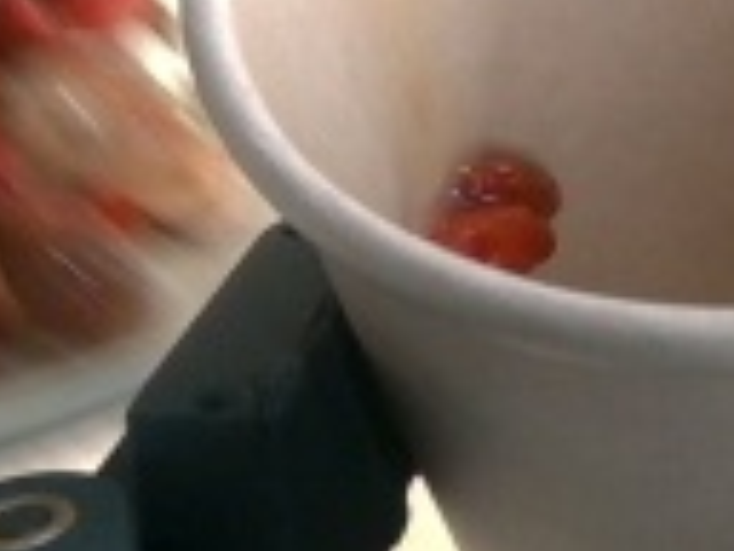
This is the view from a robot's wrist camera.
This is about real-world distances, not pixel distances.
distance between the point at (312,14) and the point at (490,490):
3.2 centimetres
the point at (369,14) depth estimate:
8.6 centimetres
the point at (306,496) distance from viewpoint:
7.5 centimetres
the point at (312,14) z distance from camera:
8.0 centimetres
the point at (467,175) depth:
9.9 centimetres
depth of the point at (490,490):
6.8 centimetres
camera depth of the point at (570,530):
6.6 centimetres
